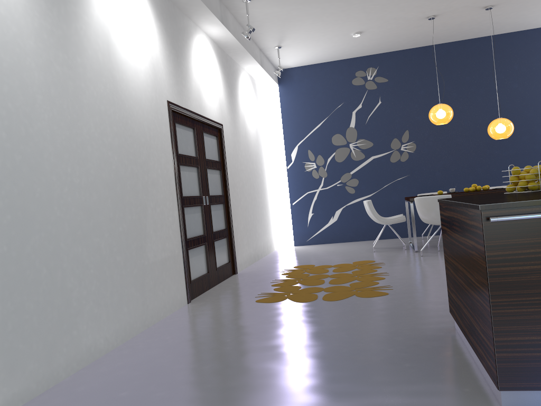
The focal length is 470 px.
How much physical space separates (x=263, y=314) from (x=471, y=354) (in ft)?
6.00

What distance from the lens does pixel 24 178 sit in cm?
268

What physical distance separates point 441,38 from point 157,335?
725 centimetres

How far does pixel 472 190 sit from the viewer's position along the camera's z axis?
7.02m

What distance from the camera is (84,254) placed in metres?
3.15

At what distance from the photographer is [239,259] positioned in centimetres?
659

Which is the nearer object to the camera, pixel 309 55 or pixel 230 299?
pixel 230 299

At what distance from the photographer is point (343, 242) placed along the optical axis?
9062 mm

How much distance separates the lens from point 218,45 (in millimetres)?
6595

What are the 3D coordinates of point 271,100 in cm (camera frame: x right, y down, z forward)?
(2, -209, 959)

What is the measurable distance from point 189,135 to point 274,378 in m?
3.40

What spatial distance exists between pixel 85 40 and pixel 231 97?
12.1ft

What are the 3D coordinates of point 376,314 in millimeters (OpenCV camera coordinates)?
(819, 860, 3604)

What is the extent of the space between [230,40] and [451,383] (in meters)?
5.43

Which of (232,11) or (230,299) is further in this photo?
(232,11)

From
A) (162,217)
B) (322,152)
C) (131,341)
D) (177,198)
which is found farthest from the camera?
(322,152)

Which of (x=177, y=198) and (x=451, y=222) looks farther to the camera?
(x=177, y=198)

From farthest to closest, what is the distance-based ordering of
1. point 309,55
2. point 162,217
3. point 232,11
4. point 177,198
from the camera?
point 309,55, point 232,11, point 177,198, point 162,217

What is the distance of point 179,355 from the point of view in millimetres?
3085

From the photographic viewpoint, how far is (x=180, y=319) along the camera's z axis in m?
4.11

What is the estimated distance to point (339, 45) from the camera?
809cm

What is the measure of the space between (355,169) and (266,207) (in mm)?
1895

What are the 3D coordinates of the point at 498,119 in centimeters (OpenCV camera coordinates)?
(337, -124, 693)
